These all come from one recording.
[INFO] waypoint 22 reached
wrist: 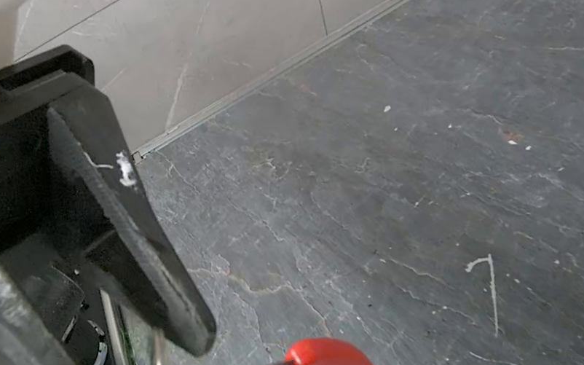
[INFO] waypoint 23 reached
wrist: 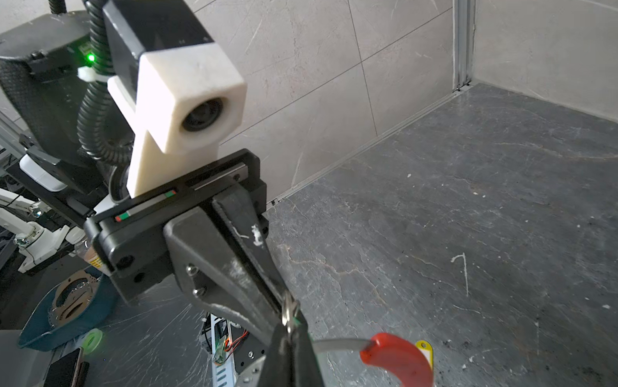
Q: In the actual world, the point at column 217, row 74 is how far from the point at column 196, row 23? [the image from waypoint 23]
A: Roughly 0.8in.
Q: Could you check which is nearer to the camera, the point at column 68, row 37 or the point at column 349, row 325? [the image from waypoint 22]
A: The point at column 349, row 325.
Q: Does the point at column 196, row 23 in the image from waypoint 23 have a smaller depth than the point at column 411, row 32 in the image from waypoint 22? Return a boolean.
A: True
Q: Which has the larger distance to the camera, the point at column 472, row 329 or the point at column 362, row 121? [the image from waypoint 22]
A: The point at column 362, row 121.
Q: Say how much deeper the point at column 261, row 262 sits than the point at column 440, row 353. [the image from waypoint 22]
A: Roughly 3.2in.
